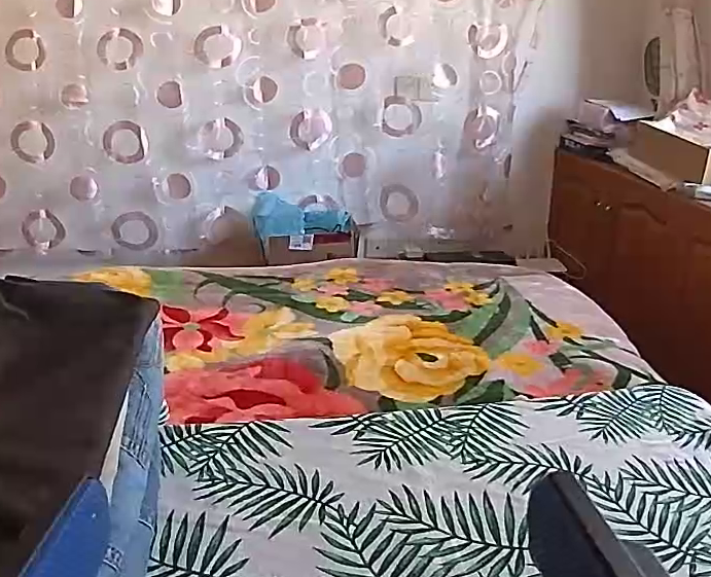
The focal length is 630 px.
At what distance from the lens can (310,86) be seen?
2036 millimetres

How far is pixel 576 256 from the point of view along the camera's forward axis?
2221 millimetres

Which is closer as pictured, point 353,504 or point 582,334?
point 353,504

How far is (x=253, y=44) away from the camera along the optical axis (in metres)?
1.947

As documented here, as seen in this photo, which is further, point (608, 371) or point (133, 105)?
point (133, 105)

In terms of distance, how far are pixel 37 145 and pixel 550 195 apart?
1.854 metres

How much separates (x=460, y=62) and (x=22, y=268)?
1681 mm

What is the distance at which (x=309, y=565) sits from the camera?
0.374 m

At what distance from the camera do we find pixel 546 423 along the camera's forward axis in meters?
0.529

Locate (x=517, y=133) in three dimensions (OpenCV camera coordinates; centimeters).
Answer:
(59.1, -56.8, 223.7)

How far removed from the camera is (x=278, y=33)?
1.949 metres

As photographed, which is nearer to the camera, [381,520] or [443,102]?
[381,520]

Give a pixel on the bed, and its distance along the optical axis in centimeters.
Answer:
(435,533), 40.5 centimeters

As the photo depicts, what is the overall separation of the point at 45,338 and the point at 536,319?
3.789 feet

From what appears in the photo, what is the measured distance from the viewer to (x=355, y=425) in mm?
515

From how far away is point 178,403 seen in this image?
3.204 feet

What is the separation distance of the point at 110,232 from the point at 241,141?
0.541 m

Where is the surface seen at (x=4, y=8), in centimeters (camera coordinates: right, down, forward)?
(-112.2, -93.3, 171.0)
